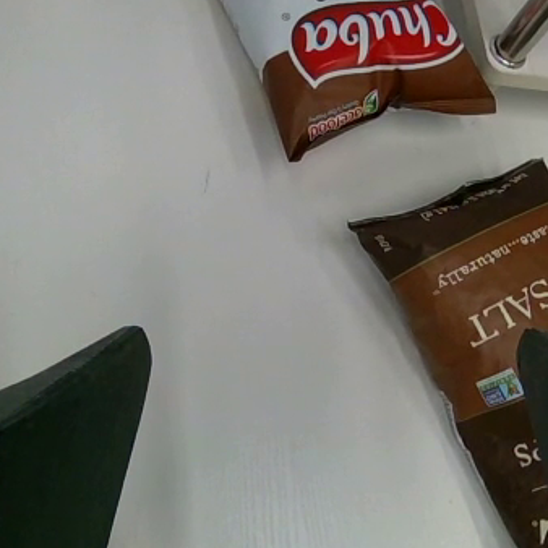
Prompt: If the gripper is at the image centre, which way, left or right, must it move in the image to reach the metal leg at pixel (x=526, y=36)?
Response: Right.

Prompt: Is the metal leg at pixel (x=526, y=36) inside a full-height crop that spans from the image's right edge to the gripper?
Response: Yes.

